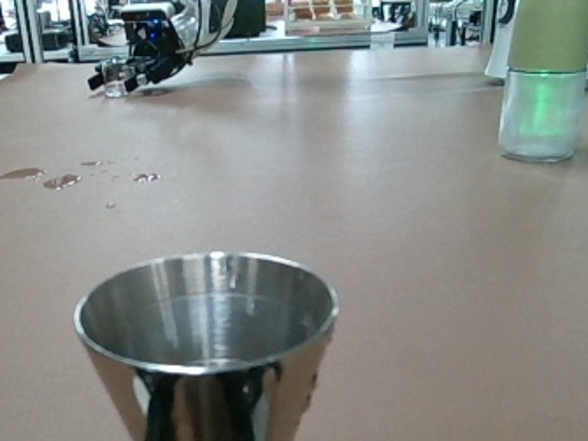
**Question:** depth of the point at (446, 136) relative to the point at (443, 176), how much more
[mm] No need to be exact.
**Answer:** The gap is 170 mm.

**Question:** Give me the range from the camera to the point at (190, 104). [mm] No need to be exact.
**Answer:** I'd say 1087 mm.

**Question:** Camera-wise, the point at (329, 65) or the point at (81, 169), which is closer?
**Answer:** Should be the point at (81, 169).

**Question:** The point at (257, 399) vs the point at (408, 72): is the first one farther from the camera?
**Answer:** No.

**Question:** Measure the point at (329, 65) to the point at (257, 399), straight line. [mm] No need to be exact.
**Answer:** I get 1452 mm.

